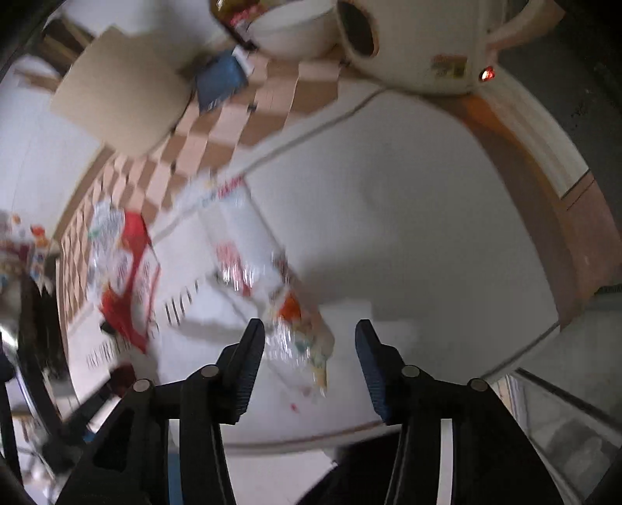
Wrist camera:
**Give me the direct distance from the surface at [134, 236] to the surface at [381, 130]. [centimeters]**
About 27.7 cm.

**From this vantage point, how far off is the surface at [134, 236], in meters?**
Roughly 0.228 m.

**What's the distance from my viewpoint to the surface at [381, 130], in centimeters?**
Somewhere near 14.9 cm.

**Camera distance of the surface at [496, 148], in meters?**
The camera is 0.121 m from the surface at [496, 148].

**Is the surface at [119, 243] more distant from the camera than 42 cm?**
No

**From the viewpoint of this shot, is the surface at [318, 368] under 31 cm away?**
Yes

